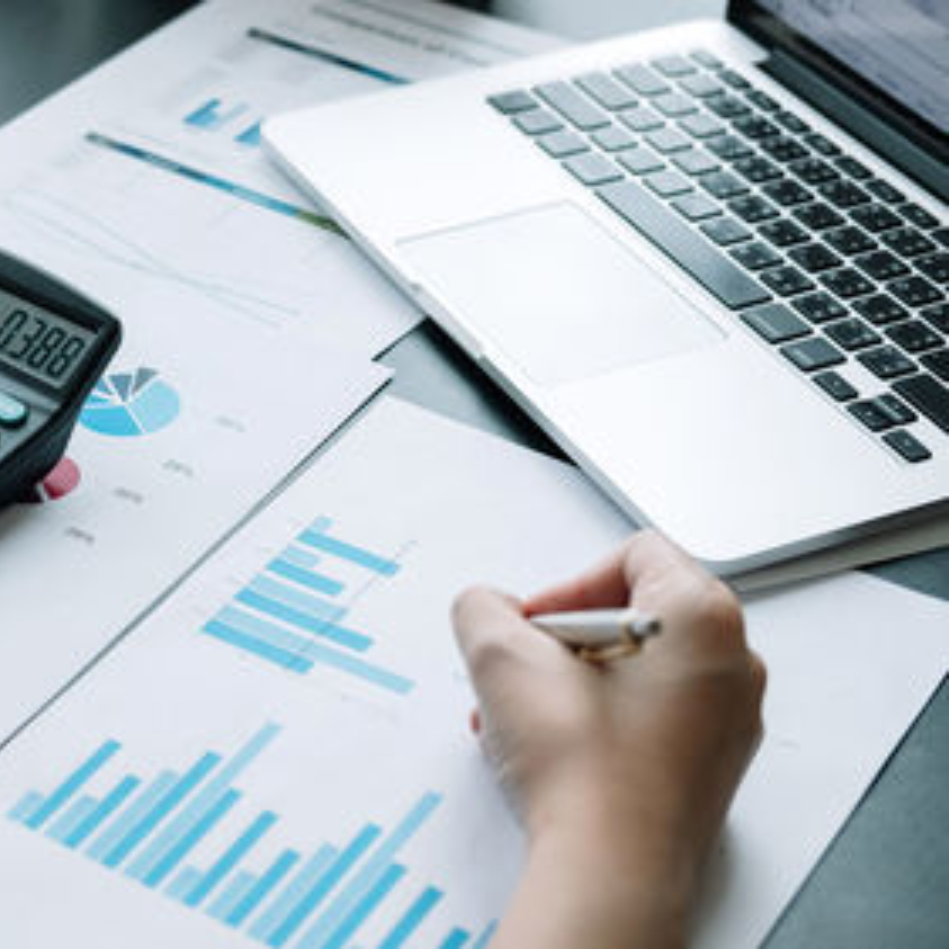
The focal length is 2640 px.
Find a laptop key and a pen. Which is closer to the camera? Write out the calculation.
Laptop key: at (683, 244), depth ≈ 100.3 cm
Pen: at (599, 629), depth ≈ 81.3 cm
Comparison: 81.3 < 100.3
Answer: pen
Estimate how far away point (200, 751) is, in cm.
83.5
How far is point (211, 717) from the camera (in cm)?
84.7
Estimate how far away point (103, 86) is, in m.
1.147
